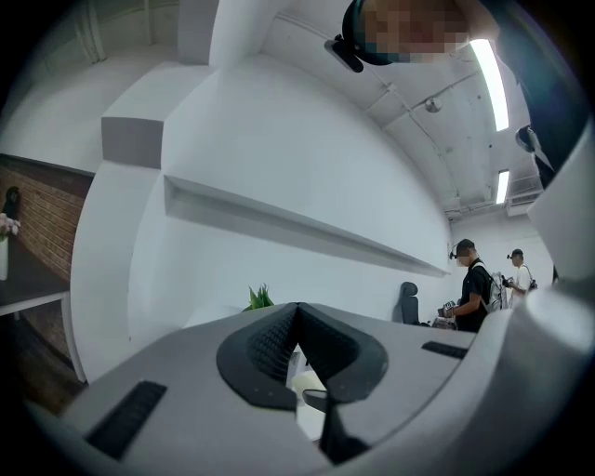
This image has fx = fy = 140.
If you measured straight from the surface at column 191, row 236 to the surface at column 287, row 251 with a ruler, what would you get? (Unit: centimeters)
Answer: Approximately 52.5 cm
Say how far the surface at column 422, row 292 is from the surface at column 302, row 166. (Unit: centimeters)
Answer: Approximately 245.1 cm
which of the surface at column 287, row 251 and the surface at column 422, row 292 does the camera see from farther away
Answer: The surface at column 422, row 292
What distance is there between the surface at column 177, row 286 and the surface at column 261, row 134? (Unit: centimeters)
Answer: Approximately 91.6 cm
Identify the one closer to the camera: the surface at column 177, row 286 or the surface at column 261, row 134.
Answer: The surface at column 177, row 286
please estimate depth for the surface at column 203, row 271
(Unit: centimeters)
Answer: Approximately 60.9 cm
Depth estimate for the surface at column 302, row 166, please. (Unit: centimeters)
Answer: Approximately 76.1 cm
Let me know the depth of the surface at column 191, row 236. (Unit: centimeters)
Answer: Approximately 60.9 cm
